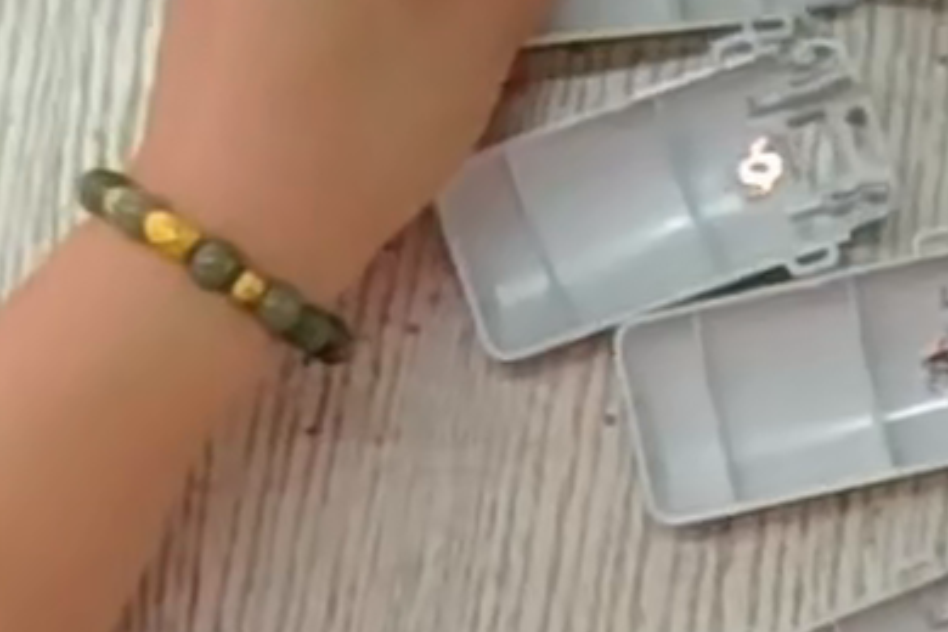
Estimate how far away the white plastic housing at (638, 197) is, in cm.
41.9
